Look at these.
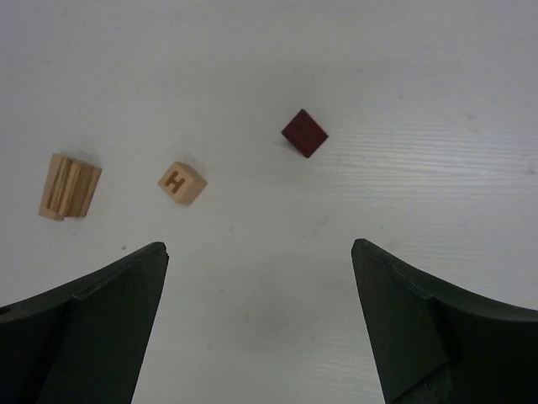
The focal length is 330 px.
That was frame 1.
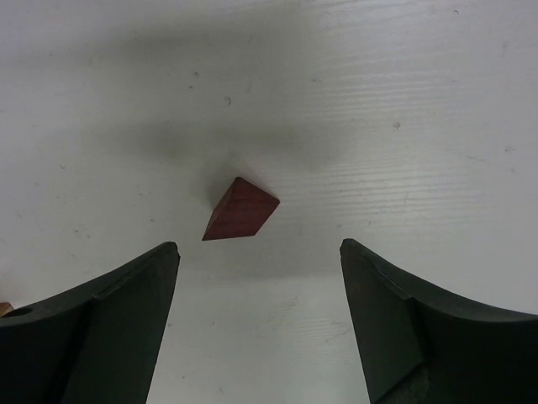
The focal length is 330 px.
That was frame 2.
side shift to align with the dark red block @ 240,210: 1.1cm to the left
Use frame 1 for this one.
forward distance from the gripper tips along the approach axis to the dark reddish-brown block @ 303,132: 16.5cm
